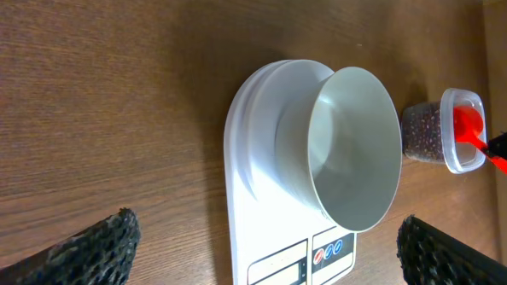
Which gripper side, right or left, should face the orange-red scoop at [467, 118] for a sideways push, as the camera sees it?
right
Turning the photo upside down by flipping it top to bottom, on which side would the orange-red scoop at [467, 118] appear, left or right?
right
